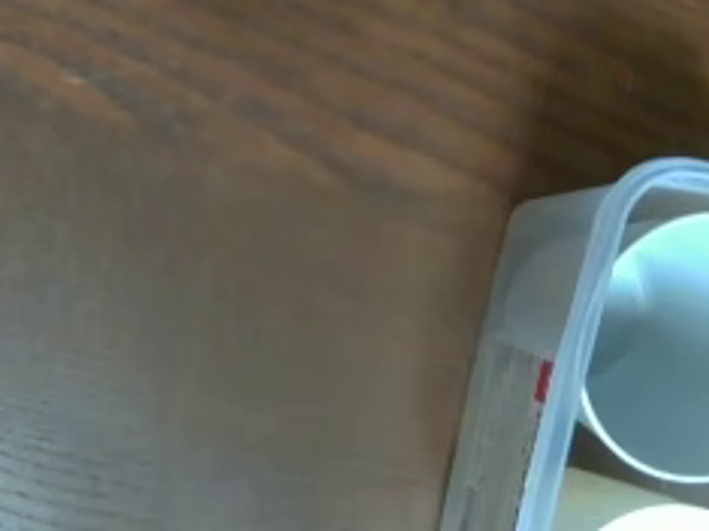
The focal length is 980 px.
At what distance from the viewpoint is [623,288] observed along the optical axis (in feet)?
1.208

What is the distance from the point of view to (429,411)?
0.361 m

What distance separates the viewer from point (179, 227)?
335 mm

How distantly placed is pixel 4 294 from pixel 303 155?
0.371 ft

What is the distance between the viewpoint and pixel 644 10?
369mm

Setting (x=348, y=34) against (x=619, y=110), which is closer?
(x=348, y=34)

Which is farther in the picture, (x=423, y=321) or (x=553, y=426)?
(x=423, y=321)

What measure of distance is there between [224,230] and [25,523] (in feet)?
0.407

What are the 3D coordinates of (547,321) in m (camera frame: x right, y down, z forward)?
(0.055, 0.017, 0.292)

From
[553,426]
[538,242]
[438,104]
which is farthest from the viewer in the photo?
[438,104]

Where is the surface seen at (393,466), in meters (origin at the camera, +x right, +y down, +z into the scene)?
(0.014, 0.074, 0.359)

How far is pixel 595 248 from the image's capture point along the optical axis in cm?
27.1

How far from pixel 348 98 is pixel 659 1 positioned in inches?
4.71

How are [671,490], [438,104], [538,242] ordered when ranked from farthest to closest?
[671,490]
[438,104]
[538,242]

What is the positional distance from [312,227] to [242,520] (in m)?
0.108

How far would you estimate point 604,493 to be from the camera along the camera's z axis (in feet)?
0.957

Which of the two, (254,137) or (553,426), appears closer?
(553,426)

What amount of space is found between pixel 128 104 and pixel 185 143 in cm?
2.3

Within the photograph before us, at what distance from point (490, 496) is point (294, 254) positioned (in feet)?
0.344

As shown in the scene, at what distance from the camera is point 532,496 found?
26.9 centimetres

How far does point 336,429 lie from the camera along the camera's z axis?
0.353 metres

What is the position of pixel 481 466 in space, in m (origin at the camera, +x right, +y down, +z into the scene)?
(0.042, 0.068, 0.333)

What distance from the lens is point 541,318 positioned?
0.301 meters
